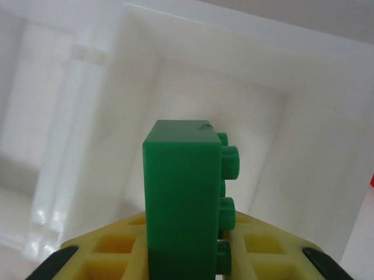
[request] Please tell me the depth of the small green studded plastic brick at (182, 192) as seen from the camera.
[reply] Roughly 5.9 centimetres
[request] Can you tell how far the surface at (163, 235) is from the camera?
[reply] Roughly 6.2 centimetres
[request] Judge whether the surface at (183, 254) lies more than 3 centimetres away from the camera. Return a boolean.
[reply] True
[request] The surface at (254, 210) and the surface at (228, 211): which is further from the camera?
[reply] The surface at (254, 210)
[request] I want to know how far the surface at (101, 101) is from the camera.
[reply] Roughly 10.7 centimetres
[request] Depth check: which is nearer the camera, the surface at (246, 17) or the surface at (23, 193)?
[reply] The surface at (246, 17)
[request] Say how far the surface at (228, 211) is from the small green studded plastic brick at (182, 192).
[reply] Roughly 1.7 centimetres
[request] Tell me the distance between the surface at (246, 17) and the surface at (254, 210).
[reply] Roughly 13.4 centimetres
